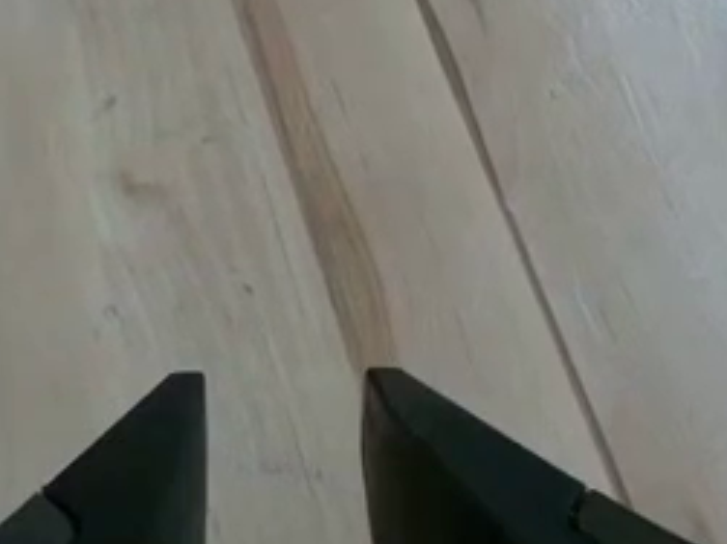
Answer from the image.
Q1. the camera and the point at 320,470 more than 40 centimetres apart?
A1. No.

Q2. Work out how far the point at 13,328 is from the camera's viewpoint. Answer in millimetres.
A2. 184 millimetres.

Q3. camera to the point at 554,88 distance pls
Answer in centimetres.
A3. 23.2 centimetres.

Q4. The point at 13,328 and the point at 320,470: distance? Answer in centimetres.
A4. 6.8 centimetres.

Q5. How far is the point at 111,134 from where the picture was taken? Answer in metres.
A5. 0.203 metres.

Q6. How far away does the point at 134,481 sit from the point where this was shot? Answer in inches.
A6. 3.0 inches.

